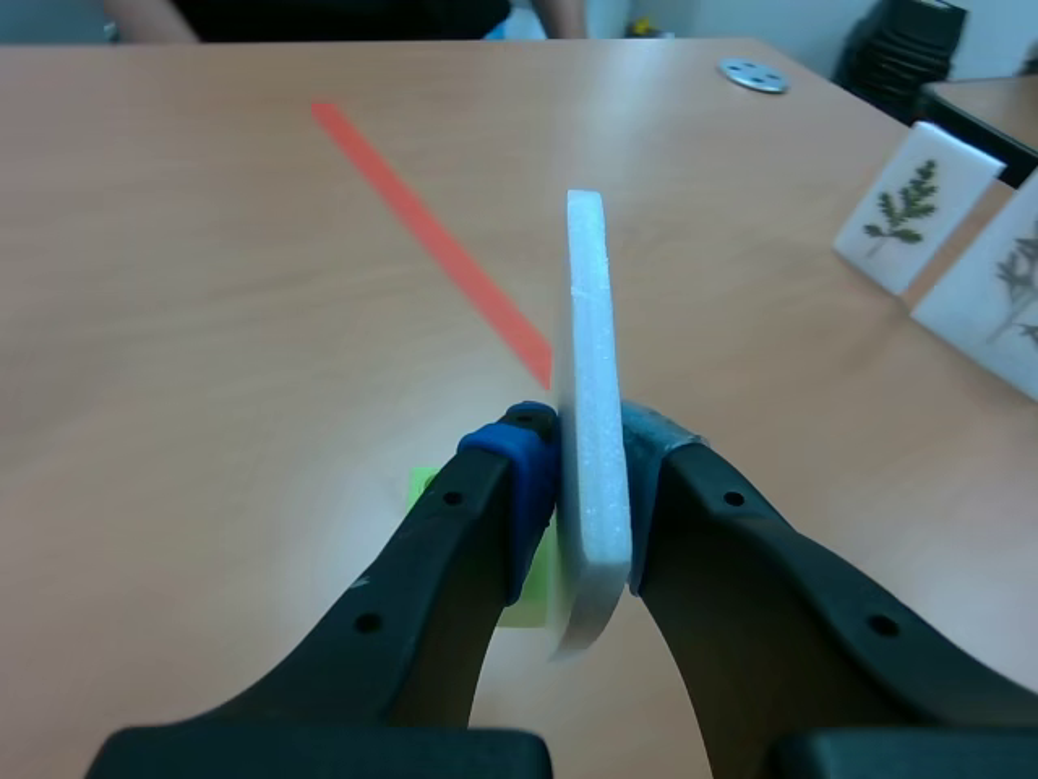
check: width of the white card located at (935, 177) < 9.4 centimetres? Yes.
